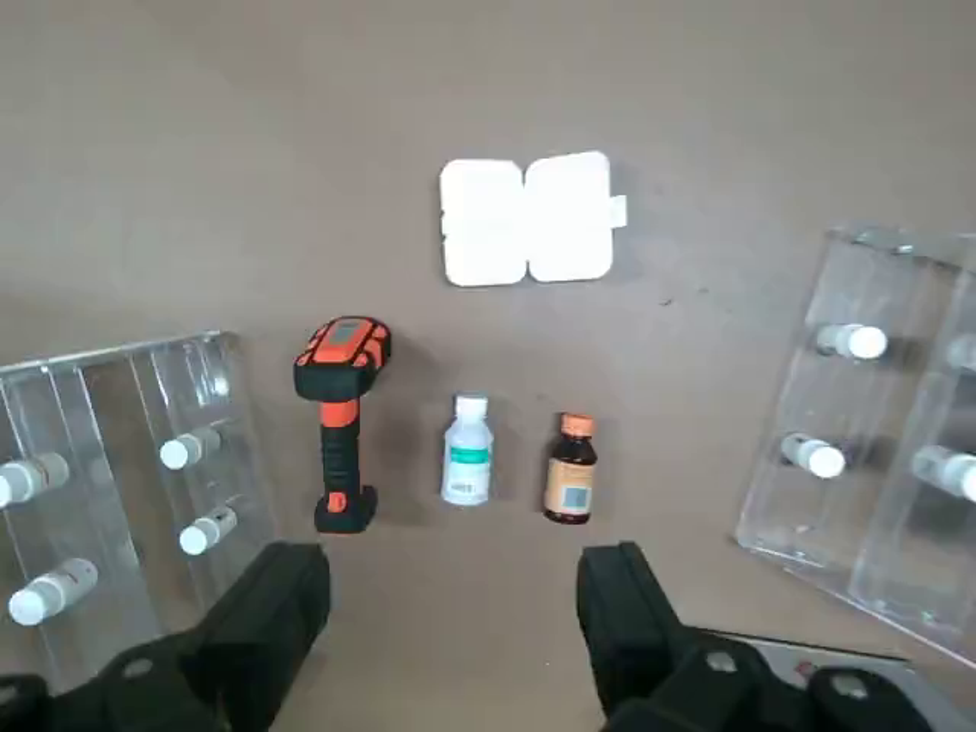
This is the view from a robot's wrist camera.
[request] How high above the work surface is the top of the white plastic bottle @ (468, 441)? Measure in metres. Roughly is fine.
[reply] approx. 0.04 metres
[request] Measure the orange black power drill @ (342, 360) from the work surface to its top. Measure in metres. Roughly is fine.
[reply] approx. 0.12 metres
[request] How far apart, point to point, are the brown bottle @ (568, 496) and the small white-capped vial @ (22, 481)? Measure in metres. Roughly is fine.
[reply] approx. 0.45 metres
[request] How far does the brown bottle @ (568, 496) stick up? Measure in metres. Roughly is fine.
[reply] approx. 0.04 metres
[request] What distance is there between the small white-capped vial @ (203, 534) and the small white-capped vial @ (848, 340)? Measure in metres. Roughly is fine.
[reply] approx. 0.61 metres
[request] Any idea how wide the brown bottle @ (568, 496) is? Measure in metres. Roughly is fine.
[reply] approx. 0.04 metres
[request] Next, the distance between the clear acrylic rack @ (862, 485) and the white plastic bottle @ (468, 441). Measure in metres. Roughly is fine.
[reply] approx. 0.38 metres
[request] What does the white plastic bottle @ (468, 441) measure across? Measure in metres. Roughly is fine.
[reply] approx. 0.04 metres
